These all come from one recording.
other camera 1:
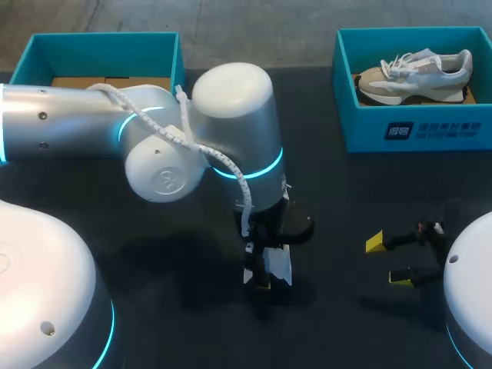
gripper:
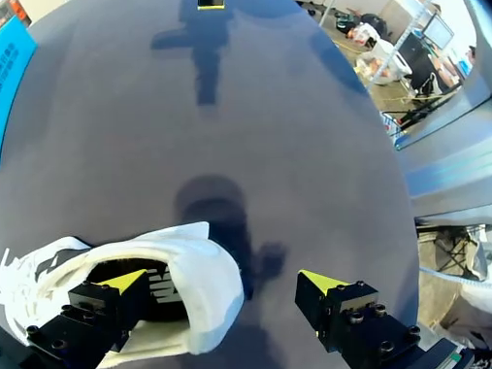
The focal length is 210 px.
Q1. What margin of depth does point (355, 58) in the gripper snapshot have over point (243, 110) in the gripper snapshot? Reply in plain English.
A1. Around 1244 millimetres, I think.

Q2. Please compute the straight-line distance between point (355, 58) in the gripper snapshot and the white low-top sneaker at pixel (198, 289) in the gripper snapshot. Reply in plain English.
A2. Estimated: 2153 millimetres.

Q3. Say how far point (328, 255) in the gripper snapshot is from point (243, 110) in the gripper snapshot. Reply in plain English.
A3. roughly 187 millimetres

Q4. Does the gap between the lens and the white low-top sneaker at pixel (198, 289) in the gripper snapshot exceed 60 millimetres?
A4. yes

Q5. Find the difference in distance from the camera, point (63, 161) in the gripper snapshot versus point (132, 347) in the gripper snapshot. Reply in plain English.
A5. 95 millimetres farther.

